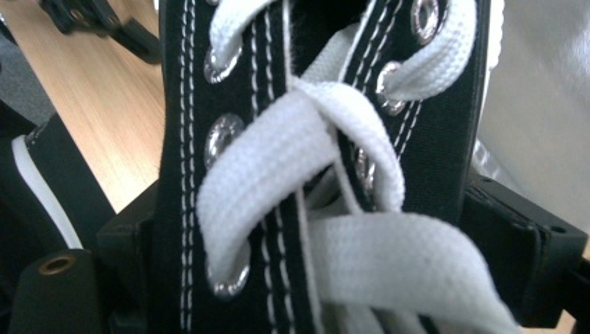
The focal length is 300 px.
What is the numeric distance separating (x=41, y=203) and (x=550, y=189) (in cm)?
52.5

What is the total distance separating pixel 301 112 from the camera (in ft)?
0.15

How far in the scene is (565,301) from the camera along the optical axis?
2.62 inches

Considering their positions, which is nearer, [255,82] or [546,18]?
[255,82]

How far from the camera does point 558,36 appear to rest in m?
0.28

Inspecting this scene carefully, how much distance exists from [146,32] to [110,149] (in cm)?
12.1

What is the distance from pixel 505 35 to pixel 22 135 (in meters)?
0.58

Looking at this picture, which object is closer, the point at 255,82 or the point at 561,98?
the point at 255,82

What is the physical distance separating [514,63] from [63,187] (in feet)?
1.62

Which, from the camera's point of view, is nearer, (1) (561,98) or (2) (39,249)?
(1) (561,98)

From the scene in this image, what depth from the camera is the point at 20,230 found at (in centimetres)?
33.8

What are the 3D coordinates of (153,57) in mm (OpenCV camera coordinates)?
(-110, -85, 235)

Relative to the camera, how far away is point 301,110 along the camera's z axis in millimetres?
47

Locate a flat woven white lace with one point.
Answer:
[292, 152]

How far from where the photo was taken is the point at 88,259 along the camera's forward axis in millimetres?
61

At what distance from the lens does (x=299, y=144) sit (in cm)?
4.6

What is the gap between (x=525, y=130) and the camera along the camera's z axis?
0.27m

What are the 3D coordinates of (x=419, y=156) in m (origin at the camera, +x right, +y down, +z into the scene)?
(0.027, -0.002, 0.065)
